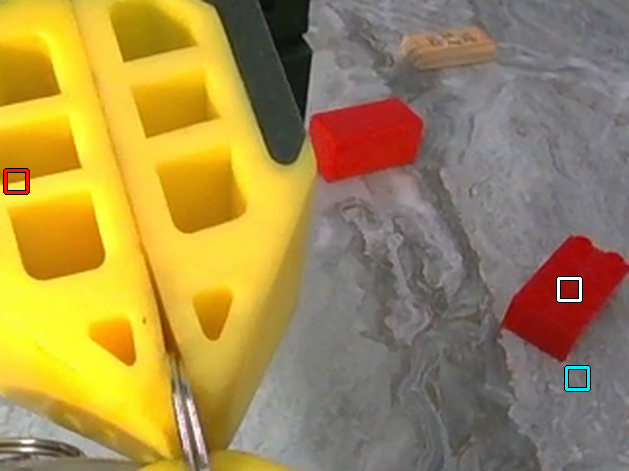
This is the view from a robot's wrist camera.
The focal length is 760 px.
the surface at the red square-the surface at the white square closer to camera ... surface at the red square
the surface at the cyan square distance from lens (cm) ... 36.5
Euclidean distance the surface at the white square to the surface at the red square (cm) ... 32.3
